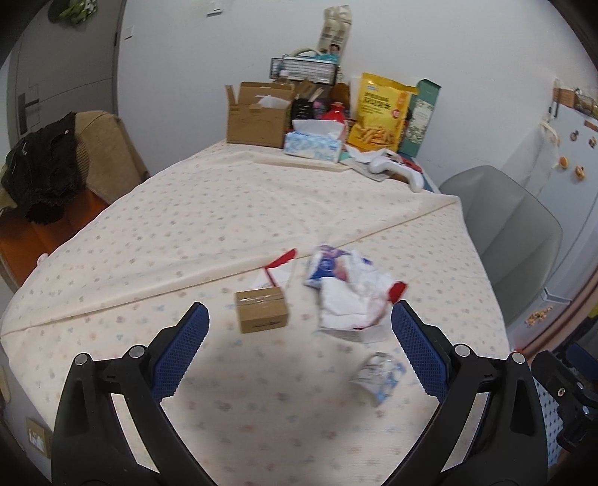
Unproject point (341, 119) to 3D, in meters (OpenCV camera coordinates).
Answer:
(0.130, -0.369, 0.631)

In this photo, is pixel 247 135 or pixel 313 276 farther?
pixel 247 135

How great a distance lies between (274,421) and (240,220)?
264mm

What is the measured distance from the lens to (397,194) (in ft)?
1.447

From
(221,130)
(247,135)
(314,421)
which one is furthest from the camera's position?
(221,130)

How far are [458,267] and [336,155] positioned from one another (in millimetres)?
376

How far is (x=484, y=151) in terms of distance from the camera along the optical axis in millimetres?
790

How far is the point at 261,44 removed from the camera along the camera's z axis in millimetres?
742

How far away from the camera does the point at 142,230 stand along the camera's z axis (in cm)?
27.7

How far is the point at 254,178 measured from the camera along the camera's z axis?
0.424 meters

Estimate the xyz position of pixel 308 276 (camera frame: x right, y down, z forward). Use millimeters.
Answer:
(11, 41, 253)

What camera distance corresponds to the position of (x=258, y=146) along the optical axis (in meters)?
0.587

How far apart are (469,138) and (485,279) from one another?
2.809 feet

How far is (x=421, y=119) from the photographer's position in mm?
761

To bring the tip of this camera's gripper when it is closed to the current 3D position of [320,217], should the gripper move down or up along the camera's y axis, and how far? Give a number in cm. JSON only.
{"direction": "up", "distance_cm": 7.1}

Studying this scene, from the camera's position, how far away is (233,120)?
1.804ft

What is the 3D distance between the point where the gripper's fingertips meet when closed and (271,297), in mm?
82

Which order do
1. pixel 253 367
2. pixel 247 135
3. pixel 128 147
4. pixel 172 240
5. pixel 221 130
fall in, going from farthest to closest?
1. pixel 221 130
2. pixel 247 135
3. pixel 128 147
4. pixel 172 240
5. pixel 253 367

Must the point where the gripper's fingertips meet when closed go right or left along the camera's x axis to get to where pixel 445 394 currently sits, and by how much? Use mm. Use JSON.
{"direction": "right", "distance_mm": 49}

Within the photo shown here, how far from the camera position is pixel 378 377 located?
0.158m

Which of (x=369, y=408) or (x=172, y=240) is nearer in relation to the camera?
(x=369, y=408)

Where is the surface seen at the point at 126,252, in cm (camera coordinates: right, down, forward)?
(-22.5, 1.7, 24.0)

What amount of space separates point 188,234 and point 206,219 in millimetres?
40

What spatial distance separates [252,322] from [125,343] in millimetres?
134

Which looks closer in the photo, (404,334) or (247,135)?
(404,334)

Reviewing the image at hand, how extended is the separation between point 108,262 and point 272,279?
0.718 ft

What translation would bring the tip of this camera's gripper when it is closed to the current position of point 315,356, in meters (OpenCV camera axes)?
(0.015, 0.073, 0.063)
